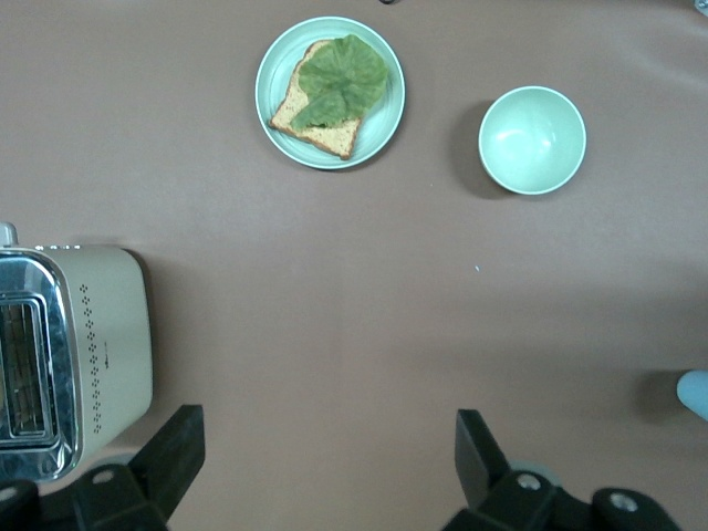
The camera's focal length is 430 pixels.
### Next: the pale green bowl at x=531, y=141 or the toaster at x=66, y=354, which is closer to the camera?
The nearer one is the toaster.

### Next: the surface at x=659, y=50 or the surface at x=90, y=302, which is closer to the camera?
The nearer one is the surface at x=90, y=302.

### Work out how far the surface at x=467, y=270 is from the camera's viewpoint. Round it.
Close to 60 cm.

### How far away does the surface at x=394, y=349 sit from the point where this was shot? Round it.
61 cm.

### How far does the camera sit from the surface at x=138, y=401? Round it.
It's about 57 cm away.

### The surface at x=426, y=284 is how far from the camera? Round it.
The camera is 61 cm from the surface at x=426, y=284.

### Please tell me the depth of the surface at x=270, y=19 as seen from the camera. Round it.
The camera is 59 cm from the surface at x=270, y=19.

